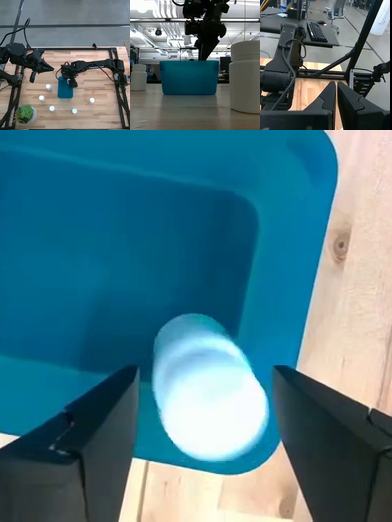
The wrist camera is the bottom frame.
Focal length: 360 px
The left/right displacement of the white pill bottle seen at (x=207, y=388) relative to the tool tip is 0.3 cm to the left.
Looking through the camera, the white pill bottle seen at (x=207, y=388) is about 10.1 cm away.
